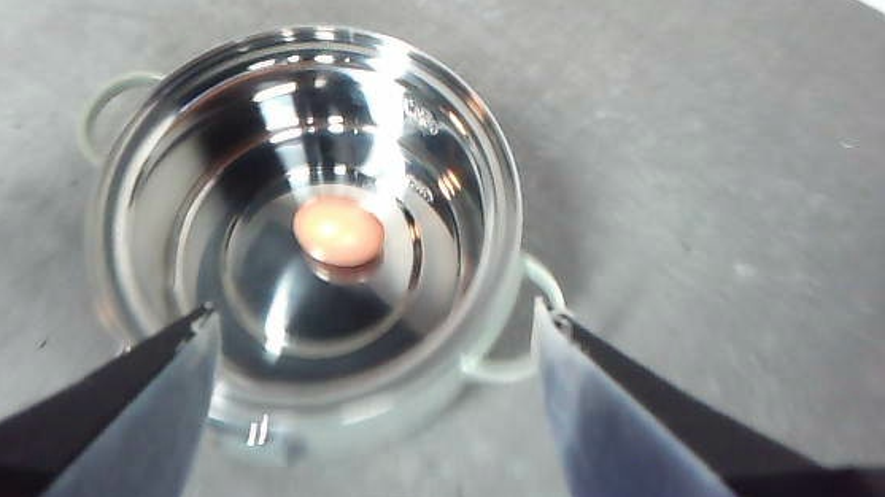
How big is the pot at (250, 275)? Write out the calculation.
Real size: about 22.6 cm
Edges: (92, 271), (519, 210)
Size in the image = sqrt((519 - 92)^2 + (271 - 210)^2) = 431 px
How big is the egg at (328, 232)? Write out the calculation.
Real size: about 5.5 cm
Edges: (294, 232), (383, 232)
Size in the image = 383 - 294 = 89 px
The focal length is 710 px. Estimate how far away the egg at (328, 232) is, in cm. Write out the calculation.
Distance from the camera = focal length * real size / size in the image = 710 * 5.5 / 89 = 43.9 cm
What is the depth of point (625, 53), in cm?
57.5
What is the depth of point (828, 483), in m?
0.063
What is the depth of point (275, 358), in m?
0.426
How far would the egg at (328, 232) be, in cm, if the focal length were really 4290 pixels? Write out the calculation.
Distance from the camera = focal length * real size / size in the image = 4290 * 5.5 / 89 = 265.1 cm
